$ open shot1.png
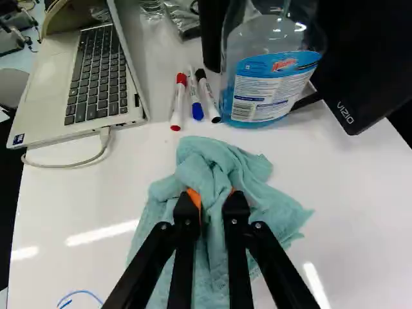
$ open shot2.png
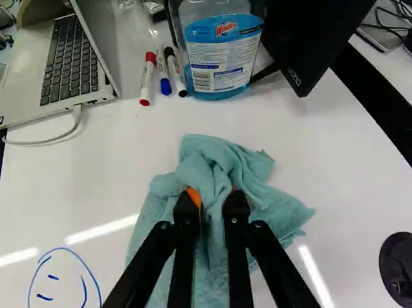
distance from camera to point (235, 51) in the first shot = 15 centimeters
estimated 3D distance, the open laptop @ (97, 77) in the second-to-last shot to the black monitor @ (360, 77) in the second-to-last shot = 40 centimeters
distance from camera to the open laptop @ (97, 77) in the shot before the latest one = 28 centimeters
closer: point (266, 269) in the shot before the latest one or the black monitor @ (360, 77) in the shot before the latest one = point (266, 269) in the shot before the latest one
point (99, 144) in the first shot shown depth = 24 centimeters
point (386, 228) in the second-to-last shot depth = 19 centimeters
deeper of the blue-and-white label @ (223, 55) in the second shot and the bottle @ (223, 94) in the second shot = the bottle
